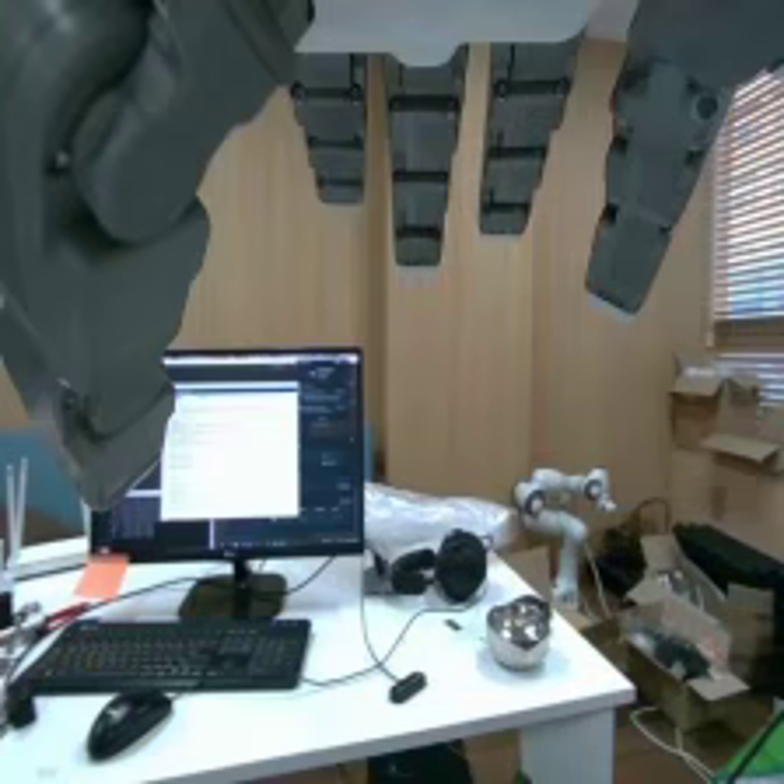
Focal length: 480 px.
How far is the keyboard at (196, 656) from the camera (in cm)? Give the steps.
Actual size: about 43.9 cm
Edges: (43, 656), (302, 656)
Apparent size = 302 - 43 = 259 px
Distance = focal length * actual size / apparent size = 480 * 43.9 / 259 = 81.4 cm
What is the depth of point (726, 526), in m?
2.65
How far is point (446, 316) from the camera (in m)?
2.63
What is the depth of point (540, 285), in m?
2.95
